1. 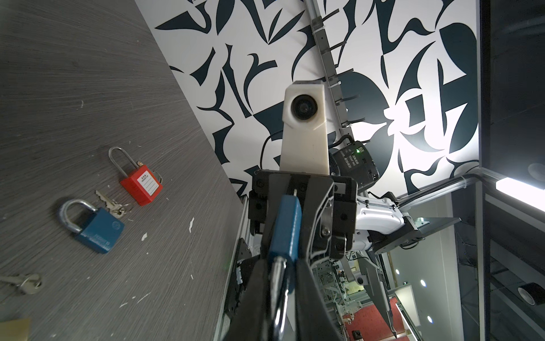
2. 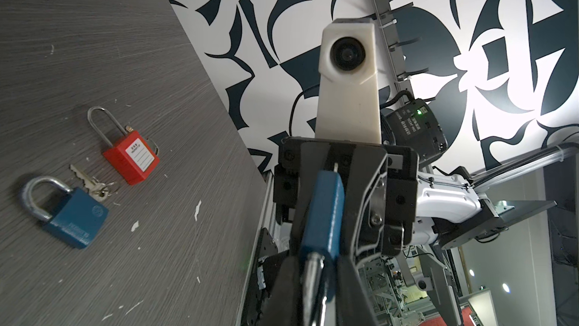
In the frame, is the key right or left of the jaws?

Left

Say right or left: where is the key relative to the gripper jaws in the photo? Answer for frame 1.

Left

